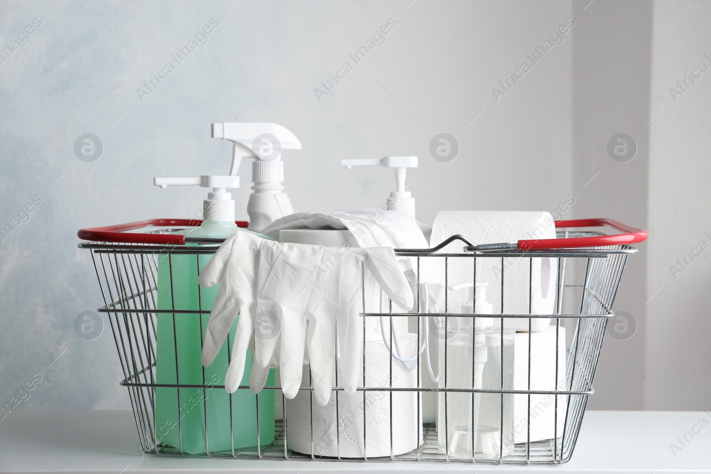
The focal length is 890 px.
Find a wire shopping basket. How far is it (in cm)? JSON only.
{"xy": [389, 376], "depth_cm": 65.6}
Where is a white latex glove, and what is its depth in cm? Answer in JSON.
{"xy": [304, 309], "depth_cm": 61.7}
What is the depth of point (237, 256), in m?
0.621
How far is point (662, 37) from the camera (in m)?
1.032
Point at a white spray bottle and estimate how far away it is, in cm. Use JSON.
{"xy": [262, 167], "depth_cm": 76.5}
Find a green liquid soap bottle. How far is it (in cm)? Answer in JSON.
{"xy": [188, 348], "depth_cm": 67.9}
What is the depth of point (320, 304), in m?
0.618
